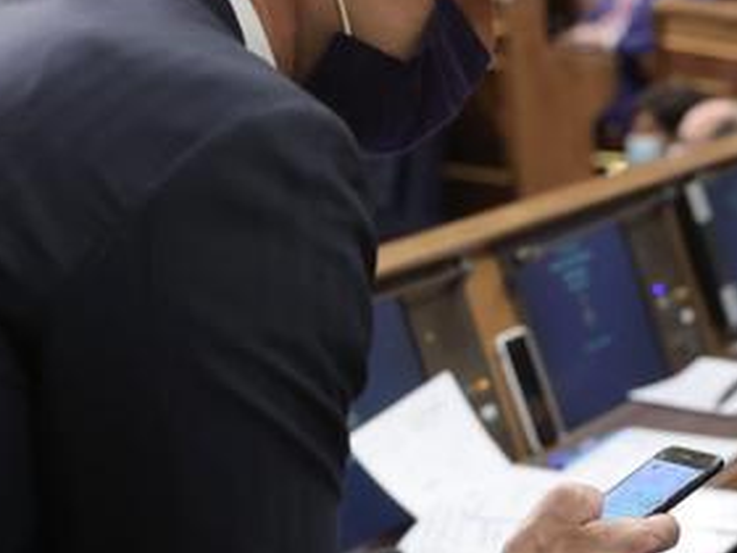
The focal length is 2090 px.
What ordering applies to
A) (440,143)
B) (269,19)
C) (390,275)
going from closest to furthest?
(269,19)
(390,275)
(440,143)

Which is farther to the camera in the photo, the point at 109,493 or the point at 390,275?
the point at 390,275

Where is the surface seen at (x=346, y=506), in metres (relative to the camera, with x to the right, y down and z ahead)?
(-0.02, 0.17, 1.56)

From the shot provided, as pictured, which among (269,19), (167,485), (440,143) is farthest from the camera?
(440,143)

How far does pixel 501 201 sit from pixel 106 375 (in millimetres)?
3173

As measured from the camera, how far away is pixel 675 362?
2051 millimetres

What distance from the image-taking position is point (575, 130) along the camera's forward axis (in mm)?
3862

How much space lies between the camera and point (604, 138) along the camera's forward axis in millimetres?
4127

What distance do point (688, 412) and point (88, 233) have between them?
1.27 meters

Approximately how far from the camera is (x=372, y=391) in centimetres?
166

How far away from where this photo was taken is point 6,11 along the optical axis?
0.77m

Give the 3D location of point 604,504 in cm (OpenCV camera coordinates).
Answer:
(11, 11, 97)

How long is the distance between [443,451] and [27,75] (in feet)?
3.12

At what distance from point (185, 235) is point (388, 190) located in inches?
113

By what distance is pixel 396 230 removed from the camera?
3.53 meters

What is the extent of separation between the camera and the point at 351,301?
74 cm

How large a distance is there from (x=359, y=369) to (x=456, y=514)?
0.82 metres

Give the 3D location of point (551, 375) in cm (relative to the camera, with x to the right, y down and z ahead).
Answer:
(16, 9, 187)

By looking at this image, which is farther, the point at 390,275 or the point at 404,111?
the point at 390,275

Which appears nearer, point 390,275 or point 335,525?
point 335,525

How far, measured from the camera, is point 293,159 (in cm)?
72

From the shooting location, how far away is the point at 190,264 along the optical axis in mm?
702

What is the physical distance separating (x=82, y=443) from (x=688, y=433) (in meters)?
1.20
